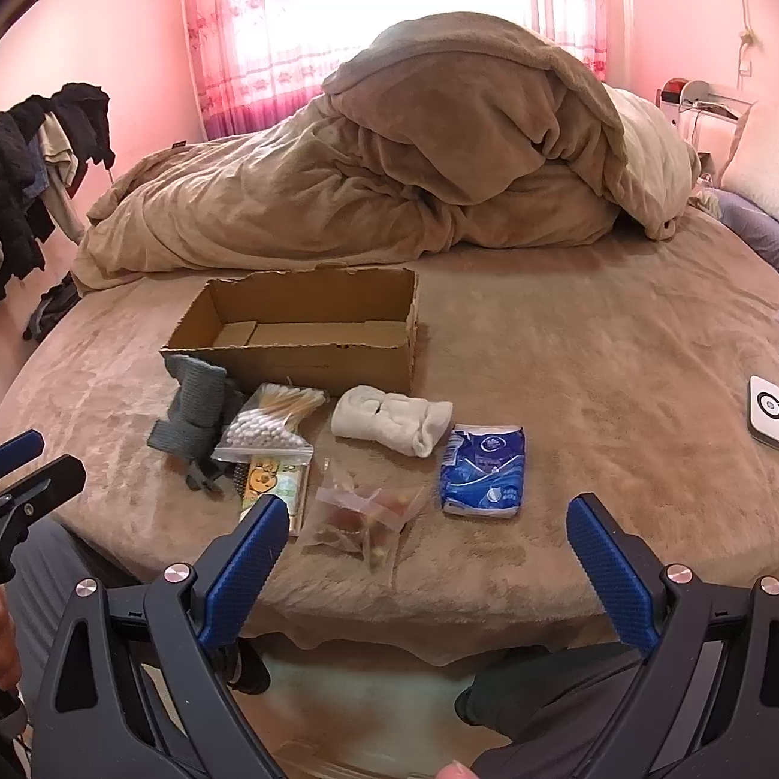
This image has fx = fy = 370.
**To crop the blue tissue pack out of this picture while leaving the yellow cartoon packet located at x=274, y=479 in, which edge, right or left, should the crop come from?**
Right

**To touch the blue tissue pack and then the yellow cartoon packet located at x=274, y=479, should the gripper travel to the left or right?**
Left

